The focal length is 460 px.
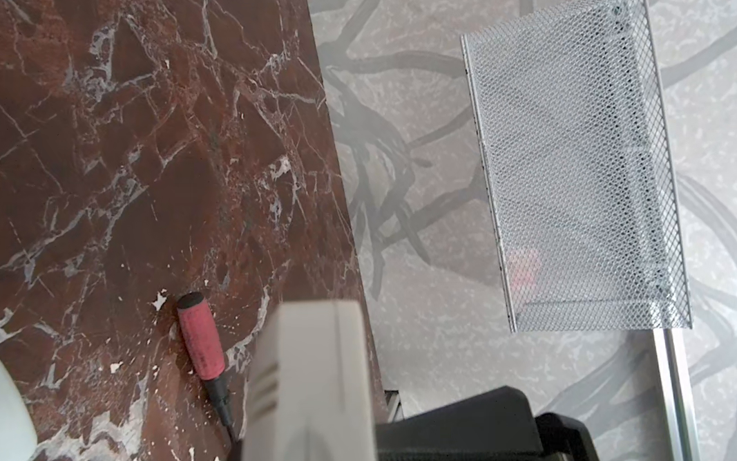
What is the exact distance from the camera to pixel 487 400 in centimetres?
15.3

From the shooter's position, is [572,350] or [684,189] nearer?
[684,189]

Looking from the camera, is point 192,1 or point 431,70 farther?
point 431,70

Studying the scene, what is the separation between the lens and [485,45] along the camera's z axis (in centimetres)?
53.9

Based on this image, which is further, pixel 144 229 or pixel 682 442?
pixel 682 442

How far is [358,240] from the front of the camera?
2.447 ft

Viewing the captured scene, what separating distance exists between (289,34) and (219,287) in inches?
13.22

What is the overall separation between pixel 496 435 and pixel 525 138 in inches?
19.49

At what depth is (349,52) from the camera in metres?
0.689

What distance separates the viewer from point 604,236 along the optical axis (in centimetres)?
61.2

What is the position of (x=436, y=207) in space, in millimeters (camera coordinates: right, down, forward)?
(96, -33, 708)

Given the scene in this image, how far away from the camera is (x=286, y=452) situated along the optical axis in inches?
2.50

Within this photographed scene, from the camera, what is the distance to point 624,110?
21.72 inches

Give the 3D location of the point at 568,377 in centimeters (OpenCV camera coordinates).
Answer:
(27.4, 19.1, 71.5)

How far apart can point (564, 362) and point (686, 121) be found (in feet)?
1.087

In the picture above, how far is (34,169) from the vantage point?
0.218m

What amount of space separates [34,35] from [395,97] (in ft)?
1.705

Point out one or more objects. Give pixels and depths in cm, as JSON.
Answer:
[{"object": "pink-handled screwdriver", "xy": [202, 339], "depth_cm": 30.7}]
